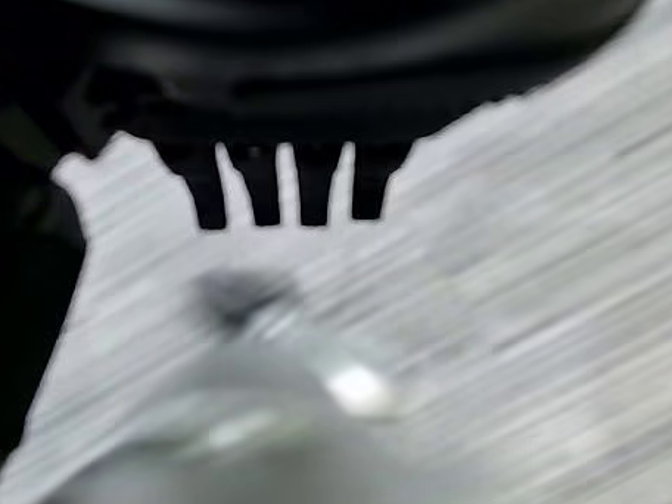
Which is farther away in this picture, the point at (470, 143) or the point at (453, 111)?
point at (470, 143)
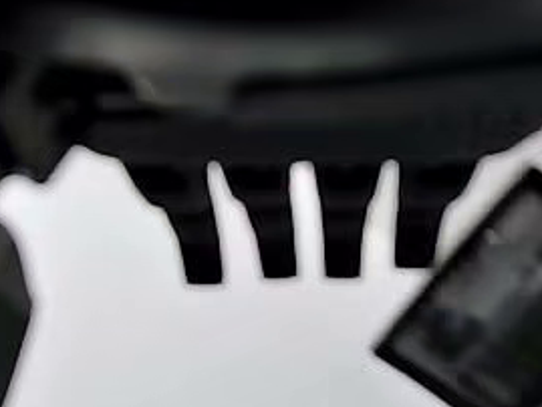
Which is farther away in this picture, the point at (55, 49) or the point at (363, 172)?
point at (363, 172)
